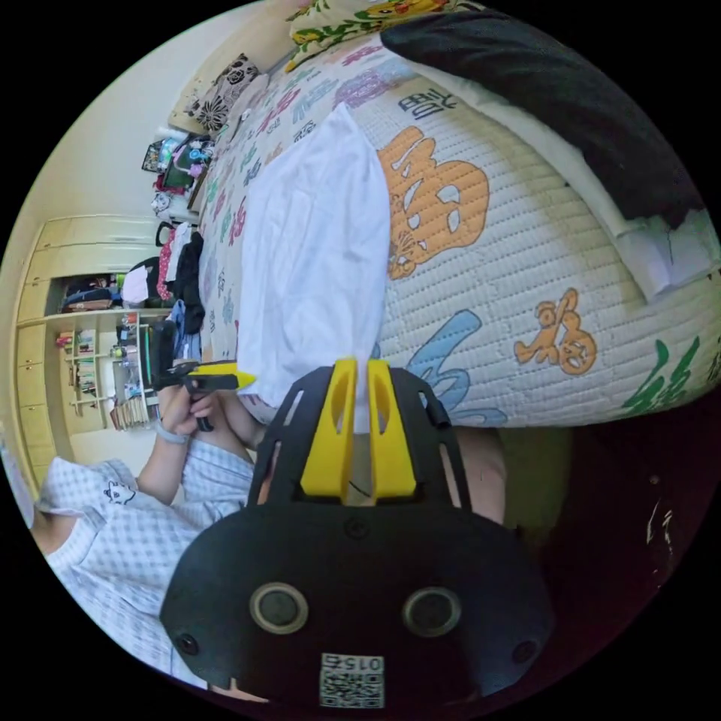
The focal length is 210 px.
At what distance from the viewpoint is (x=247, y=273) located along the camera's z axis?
260mm

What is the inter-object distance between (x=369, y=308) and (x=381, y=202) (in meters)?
0.091

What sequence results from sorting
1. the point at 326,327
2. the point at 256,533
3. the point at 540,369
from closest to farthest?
the point at 256,533, the point at 540,369, the point at 326,327

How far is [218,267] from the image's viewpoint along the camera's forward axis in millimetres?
420

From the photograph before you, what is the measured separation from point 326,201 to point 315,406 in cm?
20.0

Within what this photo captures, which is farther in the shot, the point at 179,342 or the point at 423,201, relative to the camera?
the point at 179,342

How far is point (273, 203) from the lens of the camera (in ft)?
0.742

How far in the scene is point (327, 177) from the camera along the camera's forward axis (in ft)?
0.543

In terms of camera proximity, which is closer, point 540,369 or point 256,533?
point 256,533

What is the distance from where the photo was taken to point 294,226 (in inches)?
8.03

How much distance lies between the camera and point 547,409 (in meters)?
0.106

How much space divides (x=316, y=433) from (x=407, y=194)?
17.6 cm

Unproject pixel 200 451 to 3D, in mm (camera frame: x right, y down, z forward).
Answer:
(-343, 183, 347)

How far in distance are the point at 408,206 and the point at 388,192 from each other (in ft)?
0.089

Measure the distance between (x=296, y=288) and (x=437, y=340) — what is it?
149 millimetres

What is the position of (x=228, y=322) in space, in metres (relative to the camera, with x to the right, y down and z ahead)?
(-0.273, -0.086, 0.373)

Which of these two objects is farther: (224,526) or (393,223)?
(393,223)

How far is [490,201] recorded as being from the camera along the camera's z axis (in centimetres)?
9.9

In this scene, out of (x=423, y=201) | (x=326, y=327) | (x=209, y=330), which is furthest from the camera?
(x=209, y=330)

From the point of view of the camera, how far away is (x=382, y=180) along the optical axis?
0.139m

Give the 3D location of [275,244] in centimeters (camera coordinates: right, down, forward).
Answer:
(-11.0, -15.0, 22.6)

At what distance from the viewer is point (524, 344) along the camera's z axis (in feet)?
0.335

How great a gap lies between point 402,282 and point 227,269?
0.419 m
